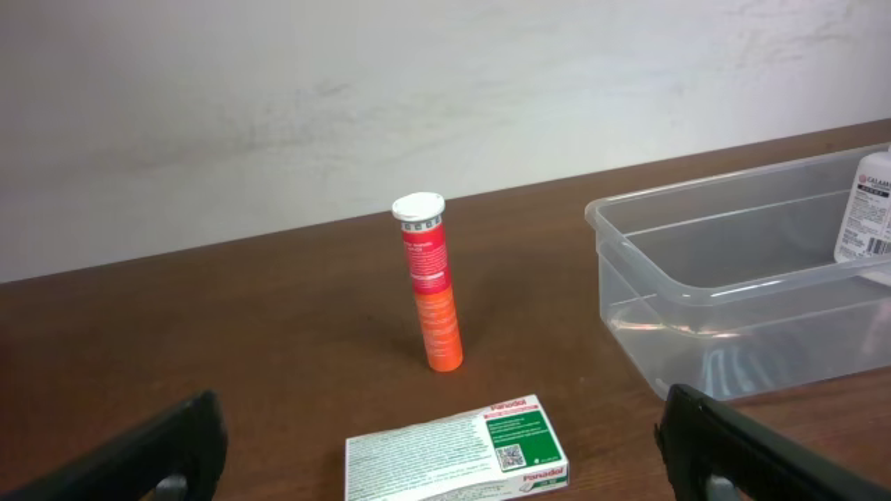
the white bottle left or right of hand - Right
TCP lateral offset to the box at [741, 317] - 16.0 centimetres to the right
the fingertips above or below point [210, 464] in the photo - Above
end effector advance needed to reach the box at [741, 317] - 13.2 centimetres
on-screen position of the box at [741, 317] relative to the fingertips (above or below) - Above
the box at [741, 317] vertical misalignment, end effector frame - 6.7 centimetres down
